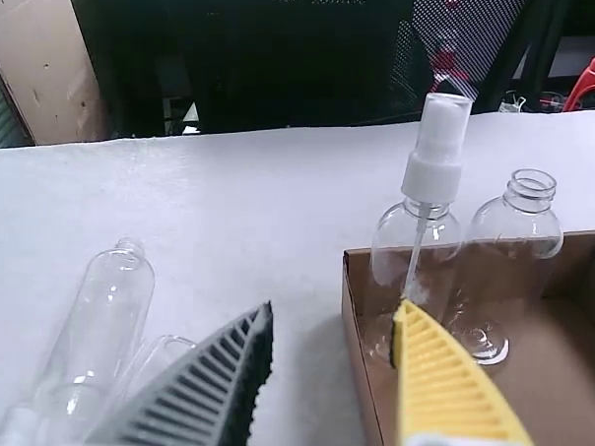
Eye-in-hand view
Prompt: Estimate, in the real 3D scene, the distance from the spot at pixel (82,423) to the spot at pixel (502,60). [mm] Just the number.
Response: 597

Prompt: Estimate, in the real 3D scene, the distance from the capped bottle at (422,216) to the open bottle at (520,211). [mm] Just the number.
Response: 49

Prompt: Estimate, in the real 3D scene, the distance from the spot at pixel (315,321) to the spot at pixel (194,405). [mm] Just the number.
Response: 192

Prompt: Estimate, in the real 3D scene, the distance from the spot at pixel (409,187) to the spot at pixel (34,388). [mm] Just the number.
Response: 225

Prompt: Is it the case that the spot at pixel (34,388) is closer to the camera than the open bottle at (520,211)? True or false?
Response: false

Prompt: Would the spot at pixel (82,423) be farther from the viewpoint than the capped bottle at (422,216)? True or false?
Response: true

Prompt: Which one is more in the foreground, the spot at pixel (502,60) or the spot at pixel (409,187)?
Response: spot at pixel (409,187)

